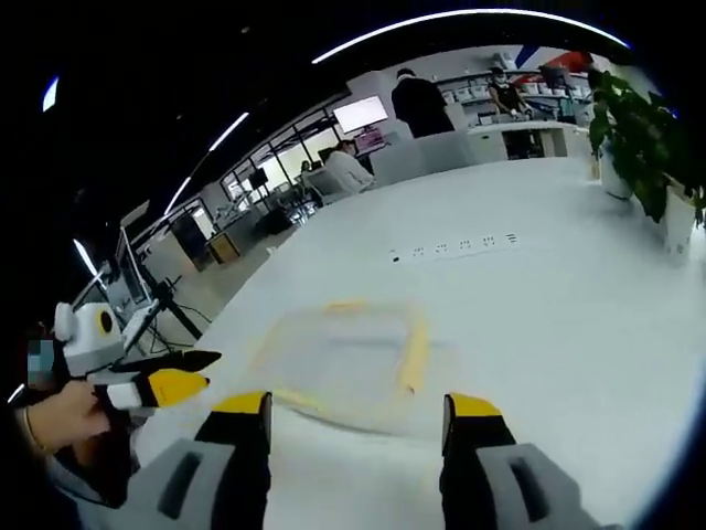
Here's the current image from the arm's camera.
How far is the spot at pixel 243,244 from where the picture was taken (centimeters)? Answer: ~422.9 centimeters
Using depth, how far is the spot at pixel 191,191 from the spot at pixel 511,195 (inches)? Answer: ~258.8 inches
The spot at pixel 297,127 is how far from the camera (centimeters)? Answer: ~430.2 centimeters
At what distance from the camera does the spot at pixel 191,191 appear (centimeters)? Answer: ~460.2 centimeters
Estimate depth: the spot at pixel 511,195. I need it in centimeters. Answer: ~42.3 centimeters
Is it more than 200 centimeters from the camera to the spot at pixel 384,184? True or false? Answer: False
